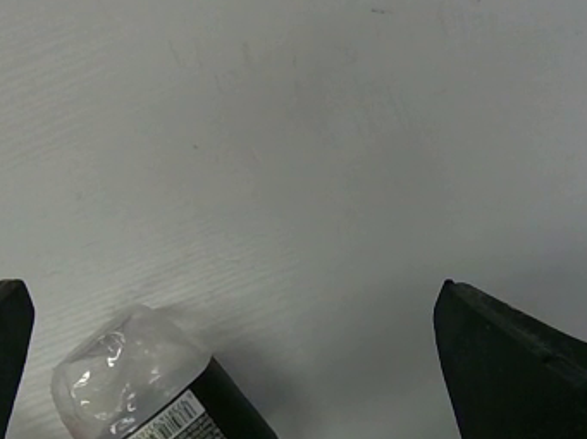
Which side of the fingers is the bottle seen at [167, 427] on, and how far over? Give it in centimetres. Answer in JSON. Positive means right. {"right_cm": -2}
